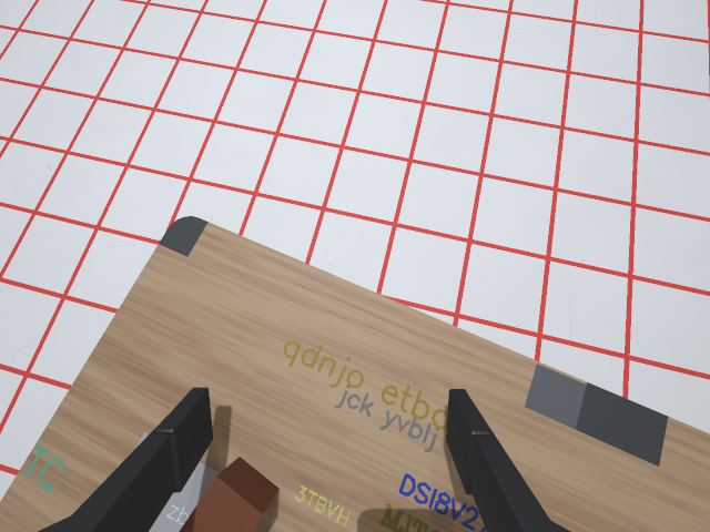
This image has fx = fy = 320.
The cube at (232, 501) has a depth from the camera of 110 mm.
Looking through the camera, the point at (338, 300) is about 147 mm away.
Of the pair the point at (642, 89) and the point at (538, 472), the one farther out is the point at (642, 89).
